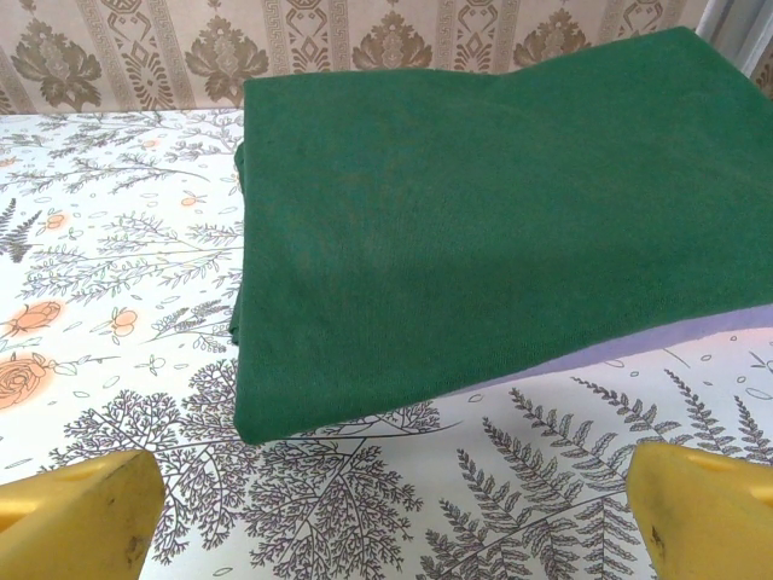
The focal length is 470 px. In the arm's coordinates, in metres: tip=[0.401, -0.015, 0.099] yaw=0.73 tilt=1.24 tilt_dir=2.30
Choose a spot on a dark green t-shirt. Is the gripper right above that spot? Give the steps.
Dark green t-shirt: at (483, 230)
Where the gripper would land: below the image
Error right in the image ≈ 0.041 m
Error up in the image ≈ 0.122 m
Image right, in the arm's axes = (cos(yaw), sin(yaw)) = (cos(0.73), sin(0.73)) = (0.745, 0.667)
Image up, in the arm's axes = (-sin(yaw), cos(yaw)) = (-0.667, 0.745)
Move = error right × image right + error up × image up = 0.041 × (0.745, 0.667) + 0.122 × (-0.667, 0.745) = (-0.051, 0.118) m
New position = tip + move = (0.401, -0.015) + (-0.051, 0.118) = (0.350, 0.103) m
Distance to move = √((-0.051)² + 0.118²) = 0.129 m
Lined up (within 0.02 m)? 0.129 ≥ 0.02, so no
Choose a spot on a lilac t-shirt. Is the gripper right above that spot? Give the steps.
Lilac t-shirt: at (684, 332)
Where the gripper would land: below the image
Error right in the image ≈ 0.116 m
Error up in the image ≈ 0.077 m
Image right, in the arm's axes = (cos(yaw), sin(yaw)) = (cos(0.73), sin(0.73)) = (0.745, 0.667)
Image up, in the arm's axes = (-sin(yaw), cos(yaw)) = (-0.667, 0.745)
Move = error right × image right + error up × image up = 0.116 × (0.745, 0.667) + 0.077 × (-0.667, 0.745) = (0.035, 0.135) m
New position = tip + move = (0.401, -0.015) + (0.035, 0.135) = (0.436, 0.120) m
Distance to move = √(0.035² + 0.135²) = 0.139 m
Lined up (within 0.02 m)? 0.139 ≥ 0.02, so no
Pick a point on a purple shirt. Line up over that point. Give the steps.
Purple shirt: at (730, 322)
Where the gripper would land: below the image
Error right in the image ≈ 0.134 m
Error up in the image ≈ 0.079 m
Image right, in the arm's axes = (cos(yaw), sin(yaw)) = (cos(0.73), sin(0.73)) = (0.745, 0.667)
Image up, in the arm's axes = (-sin(yaw), cos(yaw)) = (-0.667, 0.745)
Move = error right × image right + error up × image up = 0.134 × (0.745, 0.667) + 0.079 × (-0.667, 0.745) = (0.047, 0.148) m
New position = tip + move = (0.401, -0.015) + (0.047, 0.148) = (0.448, 0.133) m
Distance to move = √(0.047² + 0.148²) = 0.155 m
Lined up already (within 0.02 m)? 0.155 ≥ 0.02, so no
